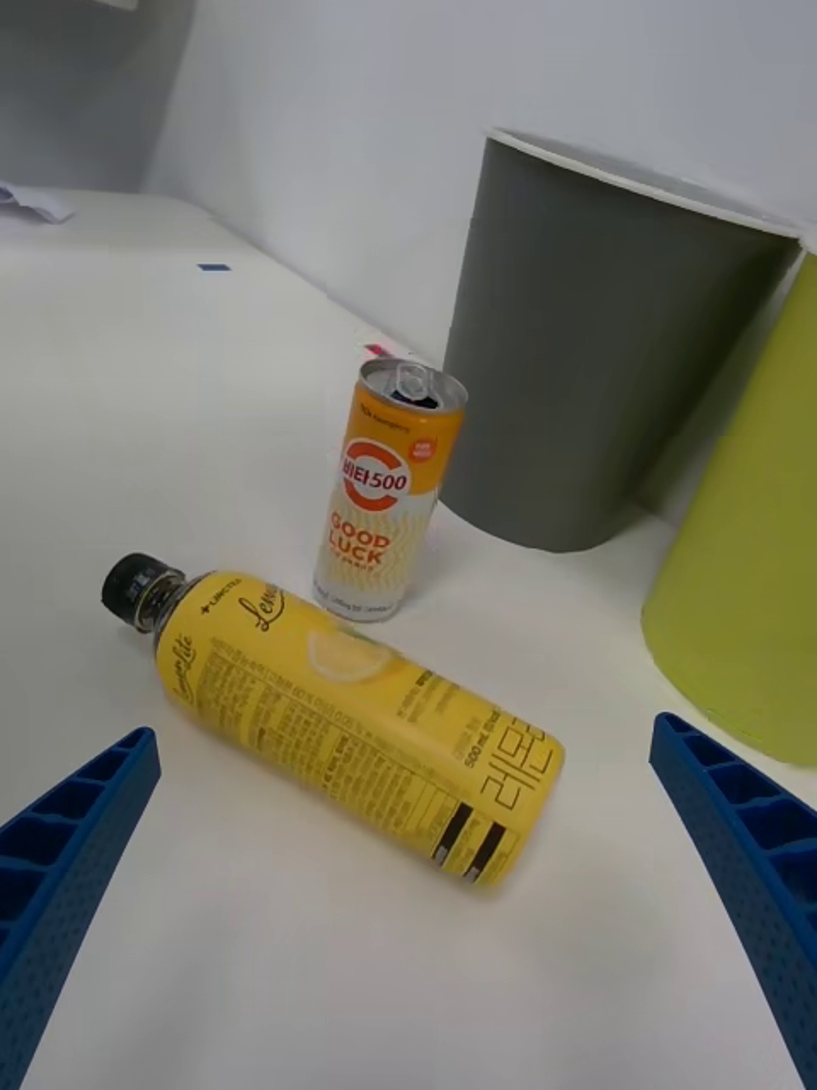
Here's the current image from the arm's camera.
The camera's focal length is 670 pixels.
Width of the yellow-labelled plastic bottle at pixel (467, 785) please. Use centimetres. About 6 centimetres
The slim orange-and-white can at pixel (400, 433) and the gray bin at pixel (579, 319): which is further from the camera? The gray bin
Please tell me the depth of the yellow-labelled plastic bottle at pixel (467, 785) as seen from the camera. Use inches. About 9 inches
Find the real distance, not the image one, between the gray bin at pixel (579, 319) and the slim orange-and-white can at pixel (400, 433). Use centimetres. About 14 centimetres
